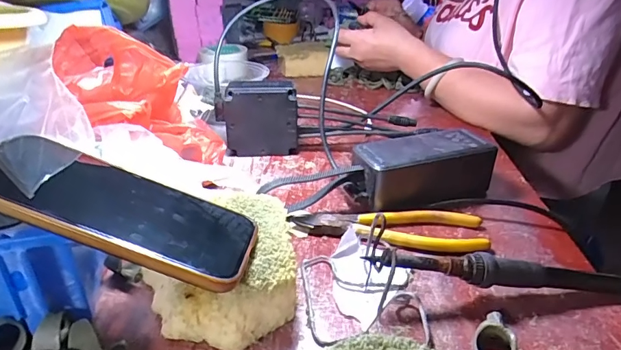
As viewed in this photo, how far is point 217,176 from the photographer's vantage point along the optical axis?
36.2 centimetres

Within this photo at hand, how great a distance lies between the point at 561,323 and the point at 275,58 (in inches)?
26.06

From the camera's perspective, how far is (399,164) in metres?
0.361

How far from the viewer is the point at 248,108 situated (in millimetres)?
459

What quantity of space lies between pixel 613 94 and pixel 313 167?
409 mm

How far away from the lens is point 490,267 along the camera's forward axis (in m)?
0.275

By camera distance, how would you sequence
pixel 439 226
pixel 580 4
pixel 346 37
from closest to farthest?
pixel 439 226 < pixel 580 4 < pixel 346 37

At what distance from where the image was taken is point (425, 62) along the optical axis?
619mm

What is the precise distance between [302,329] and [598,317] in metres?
0.193

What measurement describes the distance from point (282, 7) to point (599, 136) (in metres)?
0.705

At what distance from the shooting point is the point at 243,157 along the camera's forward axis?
481 mm

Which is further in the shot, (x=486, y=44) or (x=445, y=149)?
(x=486, y=44)

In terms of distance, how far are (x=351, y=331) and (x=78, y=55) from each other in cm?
30.0

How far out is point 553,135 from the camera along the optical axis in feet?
1.683

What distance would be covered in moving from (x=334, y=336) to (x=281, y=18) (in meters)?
0.892

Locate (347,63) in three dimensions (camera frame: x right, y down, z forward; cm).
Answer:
(6.2, -18.8, 71.7)

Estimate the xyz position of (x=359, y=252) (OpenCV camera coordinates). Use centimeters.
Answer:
(3.8, 6.0, 33.0)

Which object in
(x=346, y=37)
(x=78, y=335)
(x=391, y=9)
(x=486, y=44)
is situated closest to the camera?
(x=78, y=335)

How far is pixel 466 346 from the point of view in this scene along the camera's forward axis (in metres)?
0.257

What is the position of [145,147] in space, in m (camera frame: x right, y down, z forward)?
(-0.131, -0.022, 0.340)

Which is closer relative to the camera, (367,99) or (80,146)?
(80,146)

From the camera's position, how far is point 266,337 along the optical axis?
26.2cm
